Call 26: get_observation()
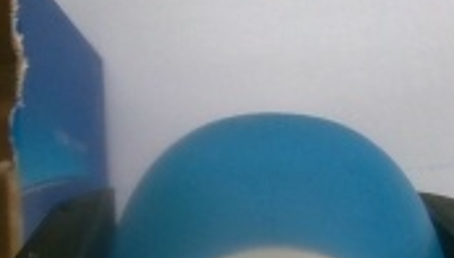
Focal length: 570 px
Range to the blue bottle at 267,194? around 3 inches
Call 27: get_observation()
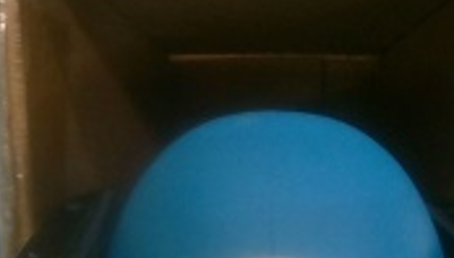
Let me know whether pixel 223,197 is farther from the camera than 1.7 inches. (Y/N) Y
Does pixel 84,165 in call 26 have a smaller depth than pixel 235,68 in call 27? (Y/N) N
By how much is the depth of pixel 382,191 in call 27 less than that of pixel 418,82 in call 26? 12 inches
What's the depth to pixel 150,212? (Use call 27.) around 3 inches
